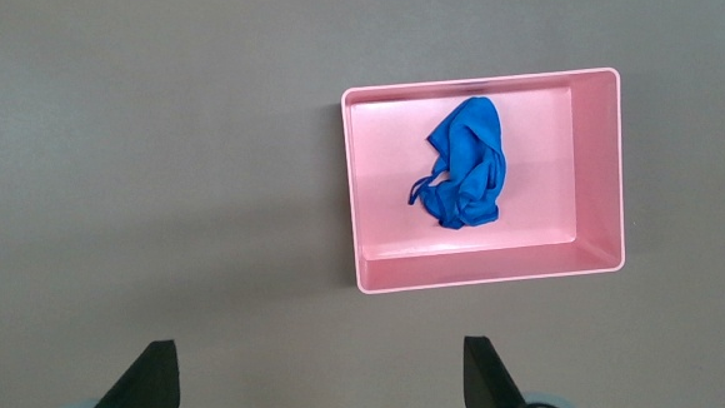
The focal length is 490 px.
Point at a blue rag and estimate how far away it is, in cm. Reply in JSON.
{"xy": [465, 140], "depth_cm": 61.7}
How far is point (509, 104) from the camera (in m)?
0.65
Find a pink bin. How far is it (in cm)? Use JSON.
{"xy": [559, 224], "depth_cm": 66.5}
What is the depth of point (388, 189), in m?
0.66
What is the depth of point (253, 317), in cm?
67.4
